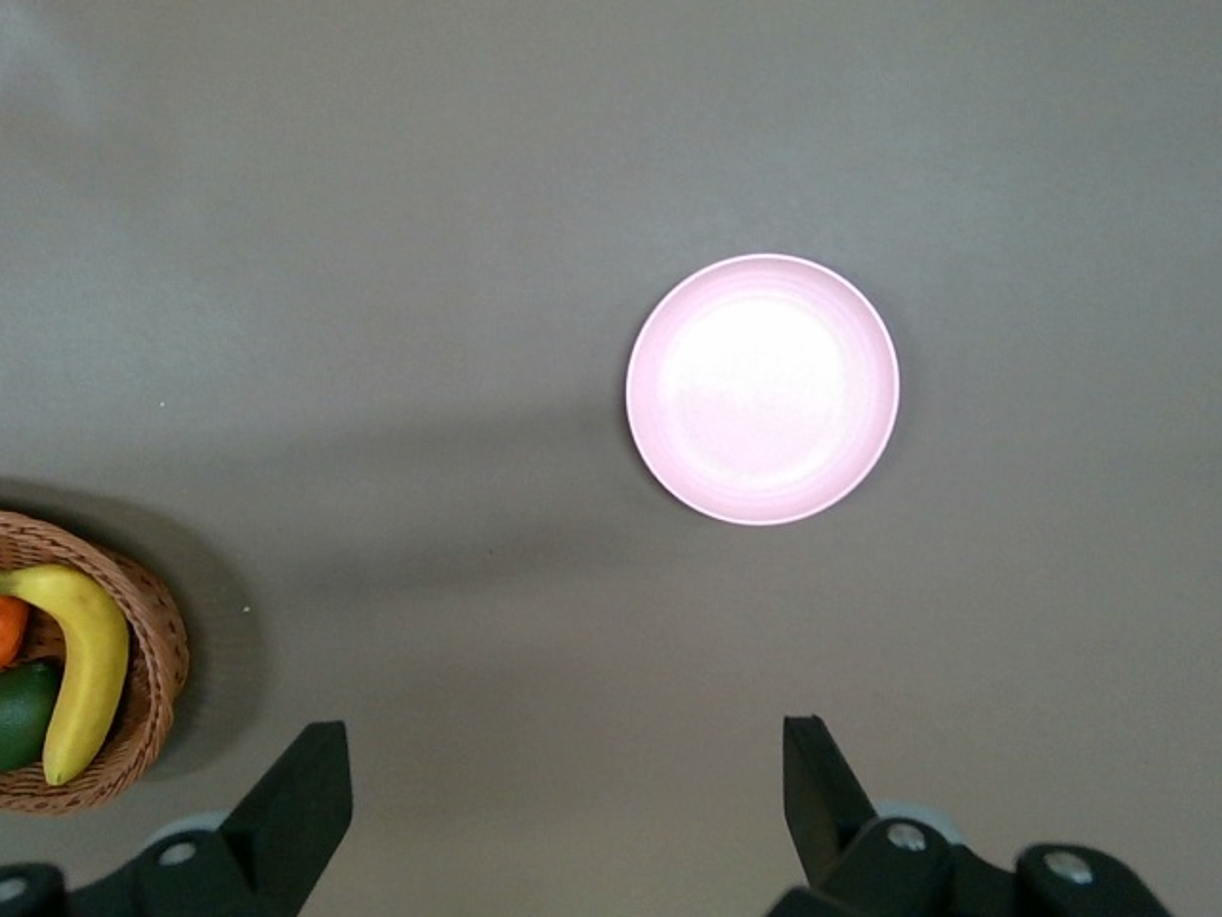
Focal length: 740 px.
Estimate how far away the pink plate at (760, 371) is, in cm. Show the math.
Actual size ≈ 19.8 cm
Opposite edges: (627, 389), (898, 389)
Apparent size = 898 - 627 = 271 px
Depth = focal length × actual size / apparent size = 740 × 19.8 / 271 = 54.1 cm
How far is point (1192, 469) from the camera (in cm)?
55.8
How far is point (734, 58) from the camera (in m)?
0.523
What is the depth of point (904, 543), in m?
0.579
